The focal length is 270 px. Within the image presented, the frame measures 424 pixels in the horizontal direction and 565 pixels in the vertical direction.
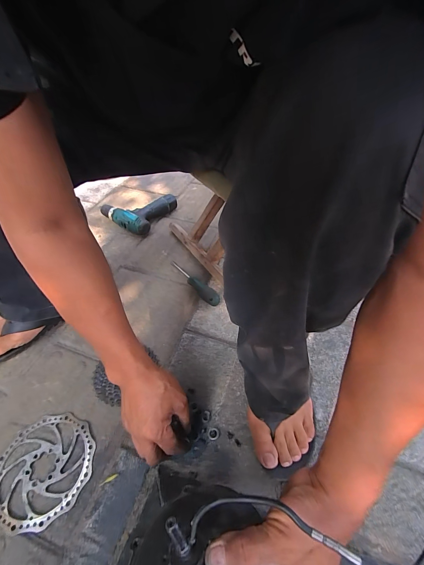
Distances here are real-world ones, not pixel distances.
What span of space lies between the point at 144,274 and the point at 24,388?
1.156ft

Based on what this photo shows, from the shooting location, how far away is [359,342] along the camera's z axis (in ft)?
0.882

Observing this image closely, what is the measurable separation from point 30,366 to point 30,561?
0.302 metres

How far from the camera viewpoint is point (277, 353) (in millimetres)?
294

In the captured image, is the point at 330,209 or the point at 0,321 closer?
the point at 330,209

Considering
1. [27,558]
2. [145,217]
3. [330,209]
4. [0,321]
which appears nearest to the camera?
[330,209]

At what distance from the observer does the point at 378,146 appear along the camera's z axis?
0.147 m

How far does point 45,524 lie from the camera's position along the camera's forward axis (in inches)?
14.89

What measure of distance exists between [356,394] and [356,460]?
2.28 inches

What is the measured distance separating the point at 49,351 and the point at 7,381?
0.276 ft

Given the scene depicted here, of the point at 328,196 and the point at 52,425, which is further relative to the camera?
the point at 52,425

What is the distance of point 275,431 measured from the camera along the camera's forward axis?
427 millimetres

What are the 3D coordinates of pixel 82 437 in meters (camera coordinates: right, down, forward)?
(-0.218, 0.261, 0.452)

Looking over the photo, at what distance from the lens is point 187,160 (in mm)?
445

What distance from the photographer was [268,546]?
0.236m

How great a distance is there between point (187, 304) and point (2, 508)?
0.446m

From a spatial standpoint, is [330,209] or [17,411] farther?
[17,411]

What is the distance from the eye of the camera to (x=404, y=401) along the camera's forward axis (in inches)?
9.02

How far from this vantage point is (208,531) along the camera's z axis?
26.4cm

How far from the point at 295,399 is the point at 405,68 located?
0.357 m

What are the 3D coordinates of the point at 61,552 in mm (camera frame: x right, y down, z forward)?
(-202, 363, 363)

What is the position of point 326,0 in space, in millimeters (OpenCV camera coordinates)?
(56, -136, 127)

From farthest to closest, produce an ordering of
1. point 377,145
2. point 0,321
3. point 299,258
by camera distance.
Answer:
point 0,321 → point 299,258 → point 377,145
